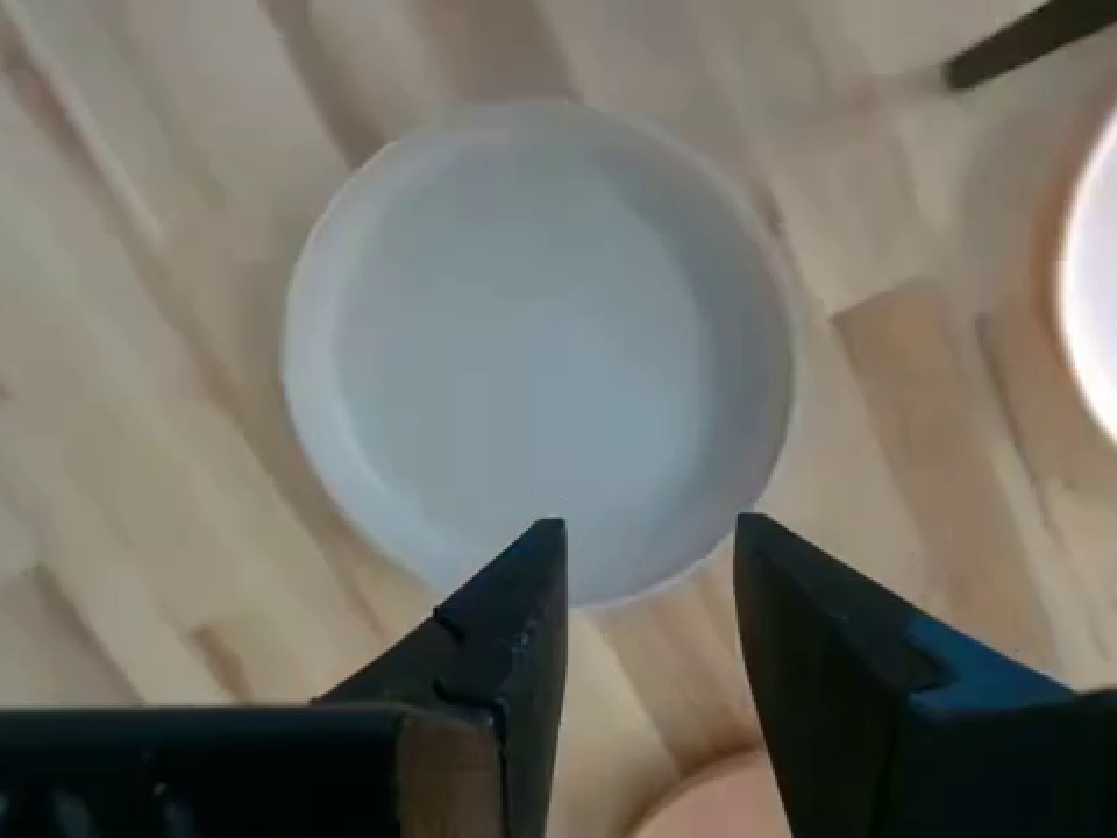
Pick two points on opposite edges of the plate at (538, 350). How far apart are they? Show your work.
Physical size ≈ 19.1 cm
Edges: (284, 324), (793, 377)
Apparent size = √((793 − 284)² + (377 − 324)²) = 512 px
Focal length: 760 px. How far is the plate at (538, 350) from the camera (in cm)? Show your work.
Depth = focal length × physical size ÷ apparent size = 760 × 19.1 ÷ 512 = 28.4 cm
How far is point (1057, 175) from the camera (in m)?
0.252
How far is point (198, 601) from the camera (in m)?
0.339
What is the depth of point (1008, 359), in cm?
27.0
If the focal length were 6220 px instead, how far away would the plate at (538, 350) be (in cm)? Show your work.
Depth = focal length × physical size ÷ apparent size = 6220 × 19.1 ÷ 512 = 232.0 cm
